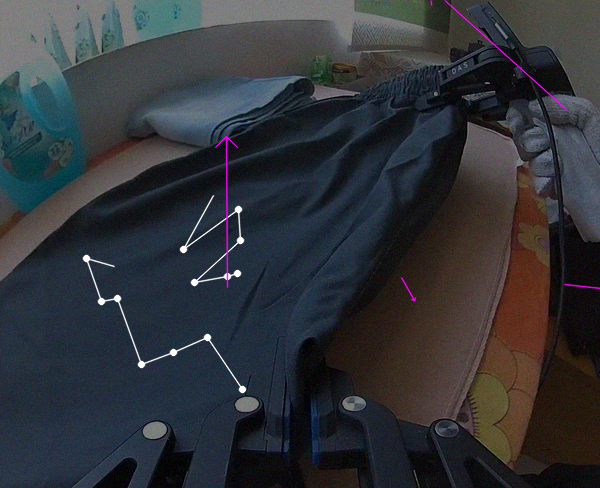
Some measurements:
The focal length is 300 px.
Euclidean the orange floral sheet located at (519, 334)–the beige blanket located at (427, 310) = 3 inches
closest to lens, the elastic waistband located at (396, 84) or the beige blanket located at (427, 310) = the beige blanket
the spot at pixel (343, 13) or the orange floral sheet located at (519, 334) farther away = the spot at pixel (343, 13)
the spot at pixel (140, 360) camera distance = 6 inches
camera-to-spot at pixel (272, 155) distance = 11 inches
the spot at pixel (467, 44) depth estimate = 59 inches
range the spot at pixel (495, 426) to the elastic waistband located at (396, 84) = 14 inches
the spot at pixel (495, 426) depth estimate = 4 inches
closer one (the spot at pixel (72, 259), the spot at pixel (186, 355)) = the spot at pixel (186, 355)
